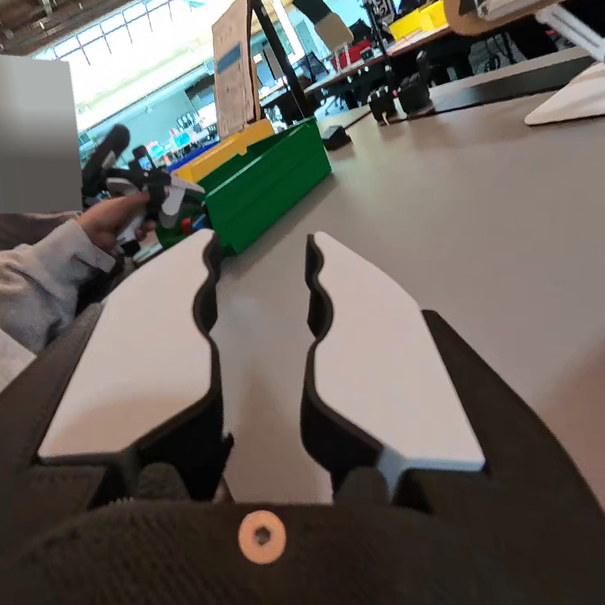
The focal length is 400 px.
### Depth comparison between the spot at (454, 390) and the grey table at pixel (513, 272): which is farther?
grey table at pixel (513, 272)

### What's the camera depth reading for the green bin at pixel (268, 188), in centimetres? Number only.
61.9

### What's nearer the camera in this picture, the spot at (274, 178) or the spot at (565, 404)?
spot at (565, 404)

### Less than 10 cm from the camera: is that where the spot at (121, 372) is? (yes/no)
Yes.

### I'd like the distance from the camera to the spot at (183, 318). In centimetres, please. Number only.
8.9

### camera to the spot at (209, 302) distance pls
In centimetres, please. Number only.
10.6

### Guess how far the spot at (412, 393) is from the lens. In centimetres, please. Number only.
7.9

